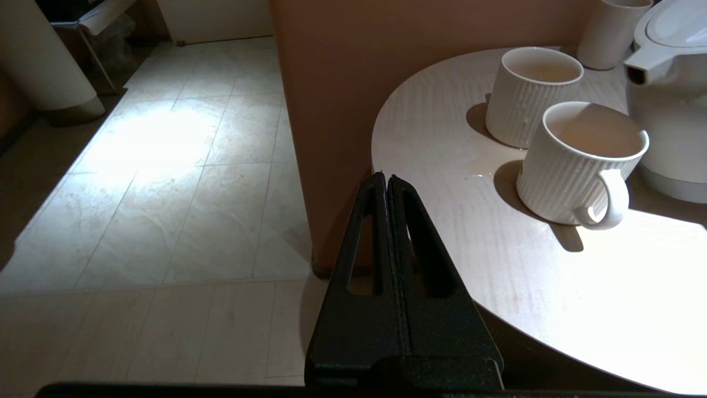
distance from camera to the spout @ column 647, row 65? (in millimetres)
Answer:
That's 303 millimetres.
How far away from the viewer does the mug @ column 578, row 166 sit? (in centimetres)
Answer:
About 31.9 centimetres.
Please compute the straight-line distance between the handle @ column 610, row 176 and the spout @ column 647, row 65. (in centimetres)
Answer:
Around 9.8 centimetres, point to point.
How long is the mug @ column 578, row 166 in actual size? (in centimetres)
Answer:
Approximately 12.4 centimetres.
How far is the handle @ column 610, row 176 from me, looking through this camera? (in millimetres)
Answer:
Close to 310 millimetres.
